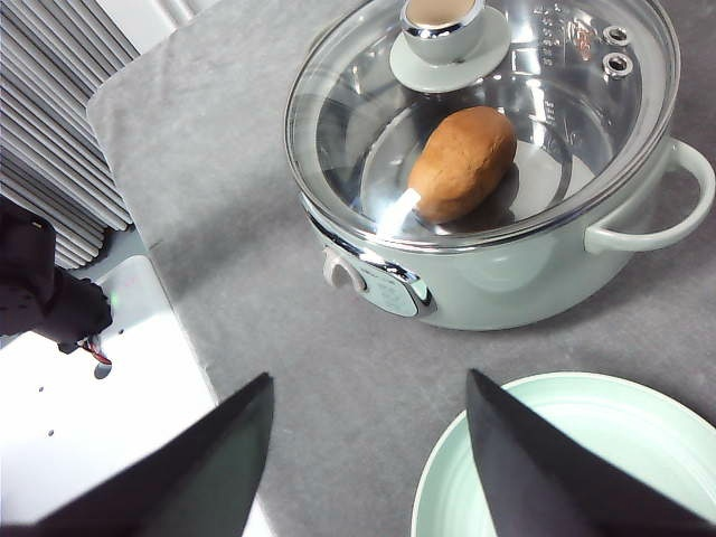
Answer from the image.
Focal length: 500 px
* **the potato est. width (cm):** 6
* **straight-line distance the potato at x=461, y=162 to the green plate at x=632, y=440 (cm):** 21
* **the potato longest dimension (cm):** 9
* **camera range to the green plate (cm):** 31
